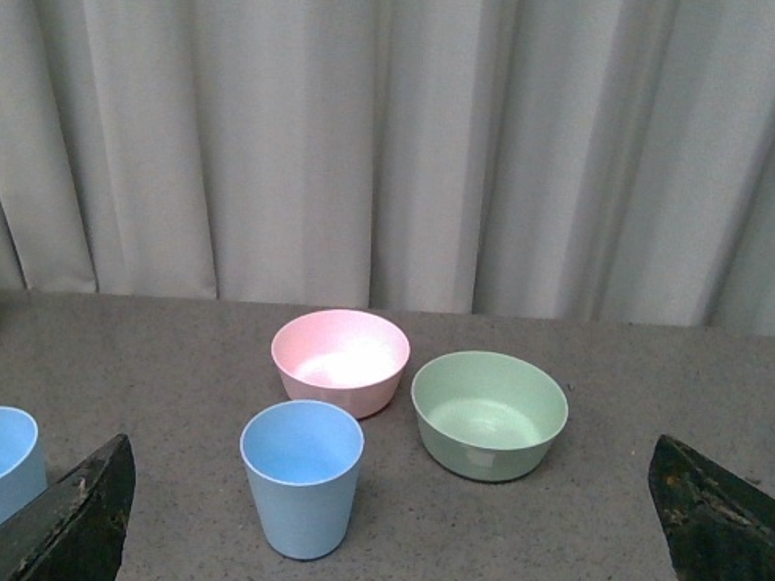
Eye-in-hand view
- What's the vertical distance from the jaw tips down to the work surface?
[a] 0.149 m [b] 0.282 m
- [b] 0.282 m
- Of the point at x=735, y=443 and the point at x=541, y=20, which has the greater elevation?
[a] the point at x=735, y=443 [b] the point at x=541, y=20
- [b] the point at x=541, y=20
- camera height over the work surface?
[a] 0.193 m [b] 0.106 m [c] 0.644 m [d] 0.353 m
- [d] 0.353 m
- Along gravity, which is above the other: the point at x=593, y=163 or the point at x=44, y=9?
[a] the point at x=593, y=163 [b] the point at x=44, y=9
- [b] the point at x=44, y=9
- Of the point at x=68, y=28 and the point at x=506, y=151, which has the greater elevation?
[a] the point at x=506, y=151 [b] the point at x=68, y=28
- [b] the point at x=68, y=28
